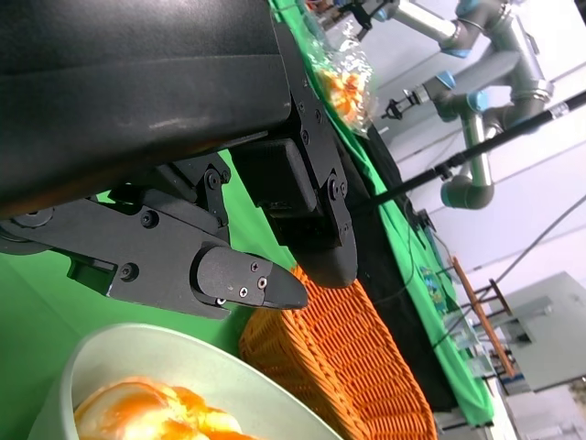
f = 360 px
How far is the basket at (356,358) away from the spot at (345,312)?
A. 6.3 cm
B. 3.3 cm
Answer: A
i need the depth for the basket at (356,358)
A. 23.4 cm
B. 46.2 cm
Answer: B
Camera-wise, the spot at (474,361) or the spot at (322,313), which is closer?
A. the spot at (474,361)
B. the spot at (322,313)
Answer: B
So how far away from us is the spot at (570,177) in this picture?
A. 271.4 cm
B. 112.0 cm
C. 71.9 cm
D. 174.3 cm
Answer: D
please estimate depth for the spot at (363,221)
A. 151.2 cm
B. 266.1 cm
C. 468.1 cm
D. 86.0 cm
Answer: D
Camera-to-spot at (345,312) range?
A. 46.0 cm
B. 95.7 cm
Answer: A
Which is the more distant of the spot at (389,141) and the spot at (309,66)?
A. the spot at (389,141)
B. the spot at (309,66)
Answer: A
